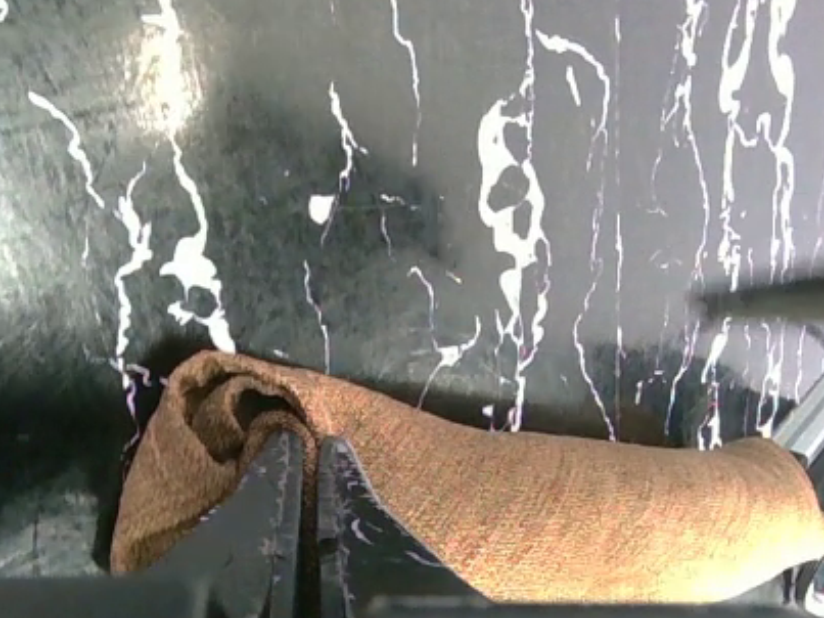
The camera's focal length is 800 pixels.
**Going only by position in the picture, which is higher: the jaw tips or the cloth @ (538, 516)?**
the jaw tips

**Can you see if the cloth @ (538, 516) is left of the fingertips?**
nope

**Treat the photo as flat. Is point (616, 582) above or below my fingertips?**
below

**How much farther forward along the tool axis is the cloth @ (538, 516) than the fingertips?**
0.7 centimeters

